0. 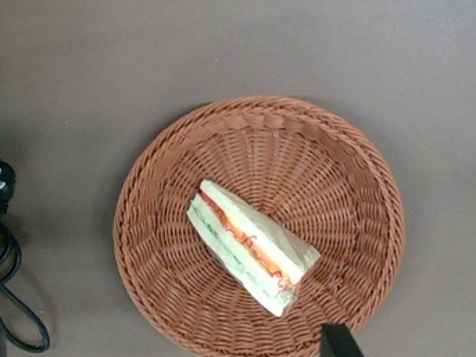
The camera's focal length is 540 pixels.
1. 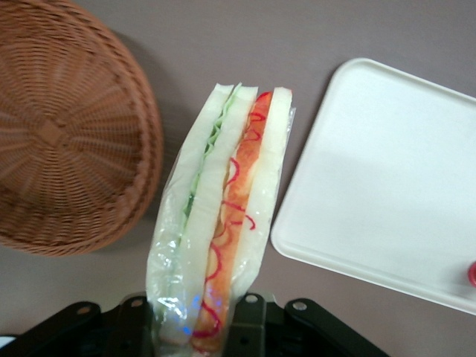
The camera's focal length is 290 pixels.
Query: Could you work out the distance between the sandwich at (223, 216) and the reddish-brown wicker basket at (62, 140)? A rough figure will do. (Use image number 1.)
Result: 32 cm
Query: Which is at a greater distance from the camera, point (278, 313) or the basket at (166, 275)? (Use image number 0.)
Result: the basket at (166, 275)
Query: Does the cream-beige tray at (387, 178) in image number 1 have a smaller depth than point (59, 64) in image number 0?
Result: yes
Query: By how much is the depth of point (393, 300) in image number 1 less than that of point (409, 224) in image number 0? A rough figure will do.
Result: 18 cm
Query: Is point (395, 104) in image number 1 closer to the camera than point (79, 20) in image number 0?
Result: yes
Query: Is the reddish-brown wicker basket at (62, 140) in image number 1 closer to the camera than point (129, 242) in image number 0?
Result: yes
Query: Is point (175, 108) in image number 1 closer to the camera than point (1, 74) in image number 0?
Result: yes
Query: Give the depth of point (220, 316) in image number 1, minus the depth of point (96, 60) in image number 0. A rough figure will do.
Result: -44 cm
